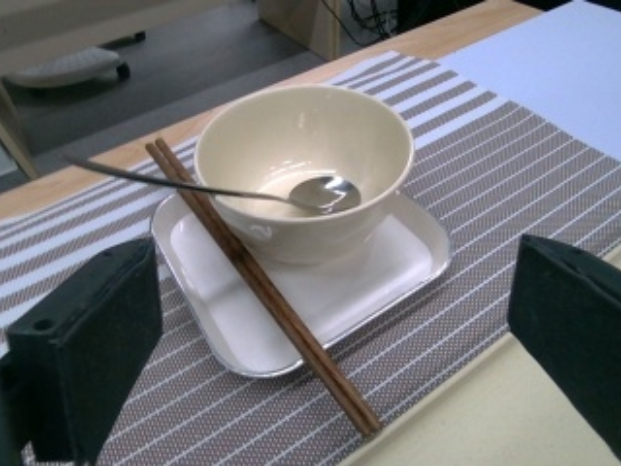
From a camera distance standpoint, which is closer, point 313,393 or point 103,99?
point 313,393

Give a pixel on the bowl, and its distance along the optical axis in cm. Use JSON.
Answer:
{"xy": [303, 166], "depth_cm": 29.0}

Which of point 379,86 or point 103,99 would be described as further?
point 103,99

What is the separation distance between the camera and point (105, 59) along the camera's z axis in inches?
61.60

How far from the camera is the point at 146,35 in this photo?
189.8 centimetres

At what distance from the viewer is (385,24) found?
1752mm

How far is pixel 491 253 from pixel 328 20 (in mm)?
1520

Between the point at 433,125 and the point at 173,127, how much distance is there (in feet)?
0.793

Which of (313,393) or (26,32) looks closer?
(313,393)

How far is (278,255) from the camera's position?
0.233 meters

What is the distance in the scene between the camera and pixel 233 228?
226 mm

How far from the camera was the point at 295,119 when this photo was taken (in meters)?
0.278

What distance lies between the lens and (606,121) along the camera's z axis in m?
0.345

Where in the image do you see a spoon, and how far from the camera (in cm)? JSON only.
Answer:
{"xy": [321, 195], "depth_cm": 27.5}

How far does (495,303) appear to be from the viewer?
0.240 meters

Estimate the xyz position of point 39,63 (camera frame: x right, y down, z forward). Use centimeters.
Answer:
(-74.0, -46.4, 111.0)

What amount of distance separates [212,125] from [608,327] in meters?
0.224

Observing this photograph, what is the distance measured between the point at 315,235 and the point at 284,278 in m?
0.058

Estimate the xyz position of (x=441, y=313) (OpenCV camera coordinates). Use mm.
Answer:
(72, 45, 237)
